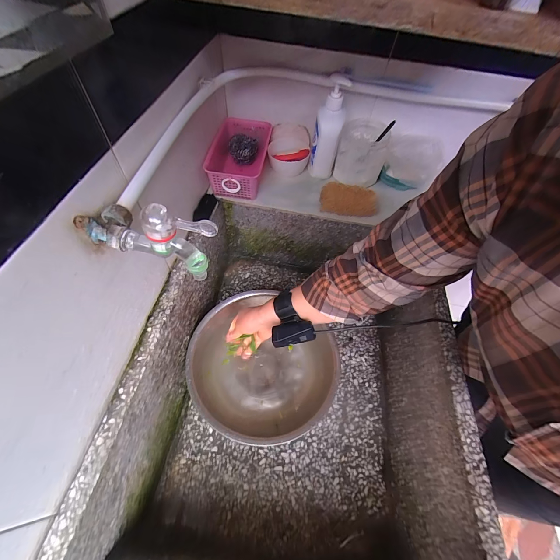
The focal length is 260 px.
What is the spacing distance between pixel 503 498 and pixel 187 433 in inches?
22.90

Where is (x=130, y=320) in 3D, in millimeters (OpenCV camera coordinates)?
(-210, 57, 368)

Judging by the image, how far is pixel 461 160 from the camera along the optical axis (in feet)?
0.769

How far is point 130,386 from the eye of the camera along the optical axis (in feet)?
1.169

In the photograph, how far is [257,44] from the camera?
18.69 inches

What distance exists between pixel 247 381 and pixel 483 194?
49.8 cm

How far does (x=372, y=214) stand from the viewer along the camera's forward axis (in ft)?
1.815

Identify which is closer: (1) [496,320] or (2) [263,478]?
(1) [496,320]

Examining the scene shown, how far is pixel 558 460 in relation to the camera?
8.29 inches

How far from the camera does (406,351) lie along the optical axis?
1.711 feet

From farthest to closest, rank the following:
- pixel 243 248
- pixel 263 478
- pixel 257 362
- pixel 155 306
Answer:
pixel 243 248 > pixel 257 362 > pixel 263 478 > pixel 155 306

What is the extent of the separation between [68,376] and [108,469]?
0.444 ft

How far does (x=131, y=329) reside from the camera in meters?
0.375

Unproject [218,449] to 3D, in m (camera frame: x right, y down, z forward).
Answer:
(-0.118, 0.322, 0.499)

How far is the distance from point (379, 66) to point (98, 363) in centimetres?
67.5

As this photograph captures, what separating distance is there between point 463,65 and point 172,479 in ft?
3.029

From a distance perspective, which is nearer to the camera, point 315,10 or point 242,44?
point 315,10

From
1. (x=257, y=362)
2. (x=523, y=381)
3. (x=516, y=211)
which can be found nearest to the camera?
(x=516, y=211)

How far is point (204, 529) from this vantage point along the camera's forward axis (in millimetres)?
437

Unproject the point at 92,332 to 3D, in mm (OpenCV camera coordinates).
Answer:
(-213, 60, 299)

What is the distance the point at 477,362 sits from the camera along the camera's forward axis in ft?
1.230

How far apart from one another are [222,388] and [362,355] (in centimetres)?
32.2
